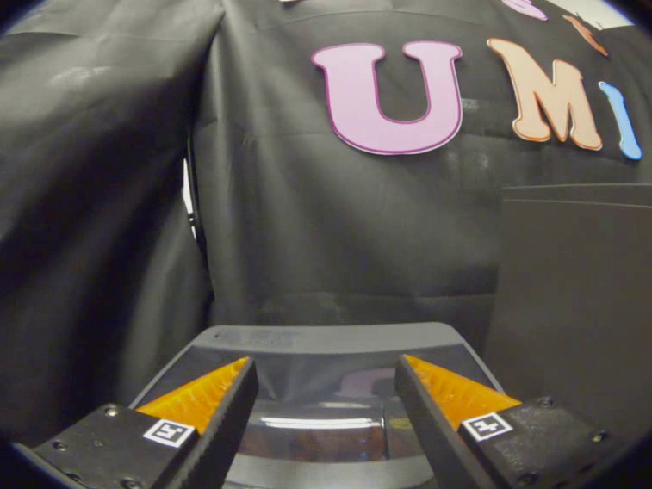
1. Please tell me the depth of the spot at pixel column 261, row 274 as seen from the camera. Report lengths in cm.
49.9
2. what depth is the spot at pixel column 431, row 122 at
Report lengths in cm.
44.0
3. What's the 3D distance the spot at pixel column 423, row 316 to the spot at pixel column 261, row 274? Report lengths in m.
0.319
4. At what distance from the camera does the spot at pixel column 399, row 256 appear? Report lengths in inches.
19.3
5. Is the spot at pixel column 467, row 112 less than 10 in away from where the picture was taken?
No.
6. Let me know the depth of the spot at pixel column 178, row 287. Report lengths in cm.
42.4
